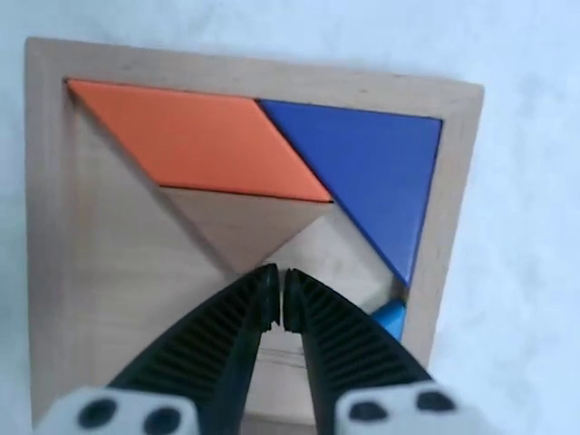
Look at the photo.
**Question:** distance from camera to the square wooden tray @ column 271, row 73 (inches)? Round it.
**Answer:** 4in.

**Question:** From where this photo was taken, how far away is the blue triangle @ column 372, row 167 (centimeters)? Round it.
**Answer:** 12cm.

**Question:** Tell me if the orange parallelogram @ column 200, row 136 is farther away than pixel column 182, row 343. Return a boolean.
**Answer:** True

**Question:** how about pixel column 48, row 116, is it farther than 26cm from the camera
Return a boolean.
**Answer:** False

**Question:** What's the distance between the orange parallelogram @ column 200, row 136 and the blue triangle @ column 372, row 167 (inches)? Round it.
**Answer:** 2in.

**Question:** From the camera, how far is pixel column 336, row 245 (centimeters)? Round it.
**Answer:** 13cm.

